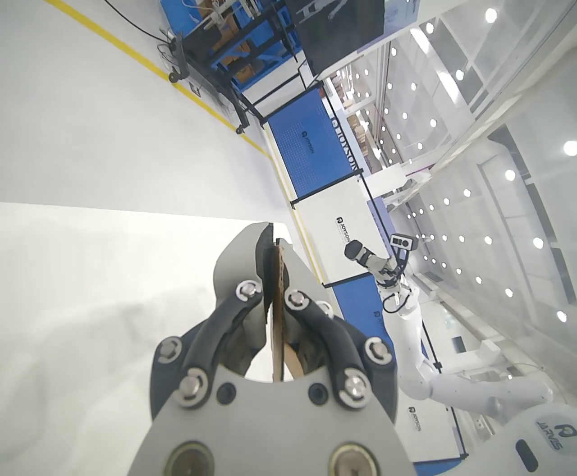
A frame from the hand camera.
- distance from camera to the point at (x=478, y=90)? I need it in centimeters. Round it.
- 326 centimeters
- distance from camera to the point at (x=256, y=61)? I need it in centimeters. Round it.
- 255 centimeters
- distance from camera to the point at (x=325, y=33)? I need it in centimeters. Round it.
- 190 centimeters
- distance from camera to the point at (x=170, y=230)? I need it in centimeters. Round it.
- 37 centimeters
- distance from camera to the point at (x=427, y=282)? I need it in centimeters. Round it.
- 617 centimeters
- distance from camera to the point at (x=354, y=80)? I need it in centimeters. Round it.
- 433 centimeters
